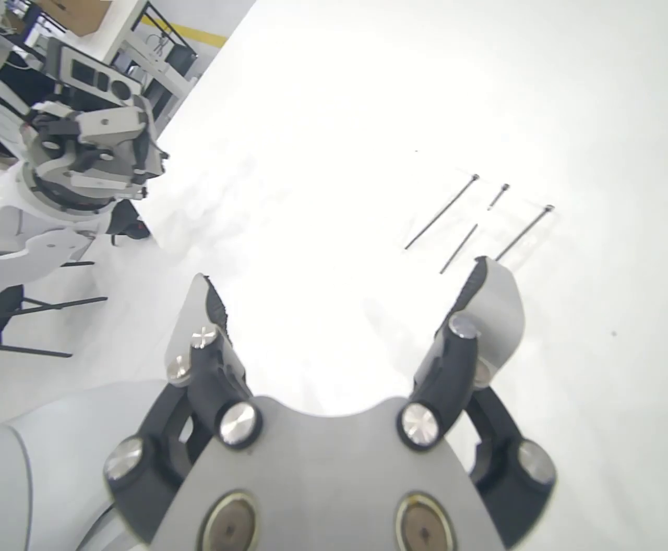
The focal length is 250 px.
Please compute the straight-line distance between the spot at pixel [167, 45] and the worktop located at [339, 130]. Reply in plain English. Looks like 2.59 m.
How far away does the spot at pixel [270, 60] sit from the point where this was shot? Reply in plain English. Estimated at 0.44 m.
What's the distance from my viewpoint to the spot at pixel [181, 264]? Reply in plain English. 0.40 m.
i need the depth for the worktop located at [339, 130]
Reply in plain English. Roughly 0.34 m from the viewpoint.
